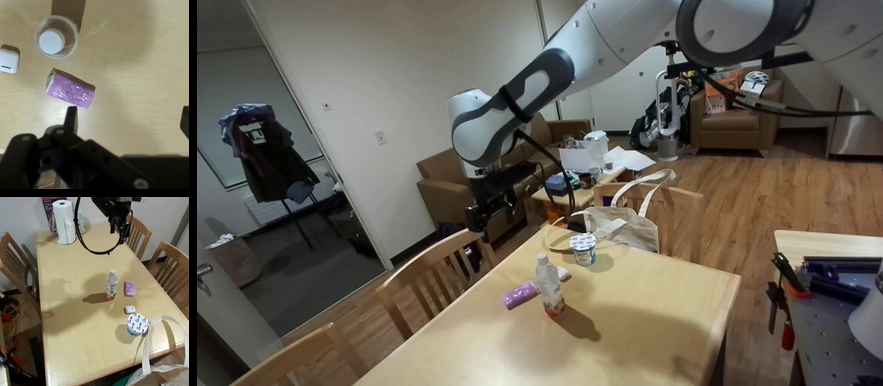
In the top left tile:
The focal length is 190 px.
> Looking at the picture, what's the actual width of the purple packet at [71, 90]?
2.6in
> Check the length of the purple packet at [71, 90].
4.8in
